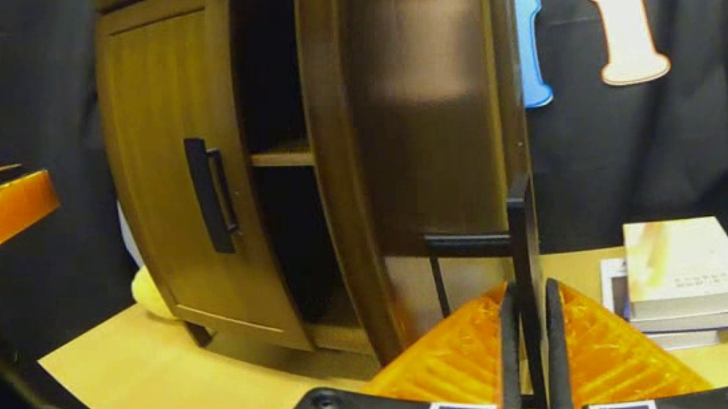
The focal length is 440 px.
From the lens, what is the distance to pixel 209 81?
0.44 metres

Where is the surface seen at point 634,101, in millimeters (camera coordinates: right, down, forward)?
(668, -277, 879)

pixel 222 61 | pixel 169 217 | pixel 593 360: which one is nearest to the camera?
pixel 593 360

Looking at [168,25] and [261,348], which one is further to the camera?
[261,348]

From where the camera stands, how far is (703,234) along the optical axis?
21.40 inches

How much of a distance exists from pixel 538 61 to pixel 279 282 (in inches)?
34.64

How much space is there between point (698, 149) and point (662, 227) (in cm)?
41.5

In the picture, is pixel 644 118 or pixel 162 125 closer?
pixel 162 125

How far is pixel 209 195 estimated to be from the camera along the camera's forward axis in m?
0.46

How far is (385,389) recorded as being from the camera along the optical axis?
0.323ft

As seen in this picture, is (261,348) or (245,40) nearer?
(245,40)

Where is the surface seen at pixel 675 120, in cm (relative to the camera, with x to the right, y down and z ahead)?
(77.1, -21.4, 84.0)

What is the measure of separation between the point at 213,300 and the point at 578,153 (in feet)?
3.06

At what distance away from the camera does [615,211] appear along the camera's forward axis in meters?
1.00

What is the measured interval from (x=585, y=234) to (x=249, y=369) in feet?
3.03

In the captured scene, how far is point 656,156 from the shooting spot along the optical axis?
2.961 ft

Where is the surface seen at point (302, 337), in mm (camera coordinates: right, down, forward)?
(-95, 201, 547)

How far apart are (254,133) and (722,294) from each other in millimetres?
612

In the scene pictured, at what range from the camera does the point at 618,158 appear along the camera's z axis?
0.95 meters

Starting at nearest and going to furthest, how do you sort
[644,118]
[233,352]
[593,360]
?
[593,360]
[233,352]
[644,118]

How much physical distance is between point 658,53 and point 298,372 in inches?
43.88

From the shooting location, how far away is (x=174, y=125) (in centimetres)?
48.3

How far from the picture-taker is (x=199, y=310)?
0.62m
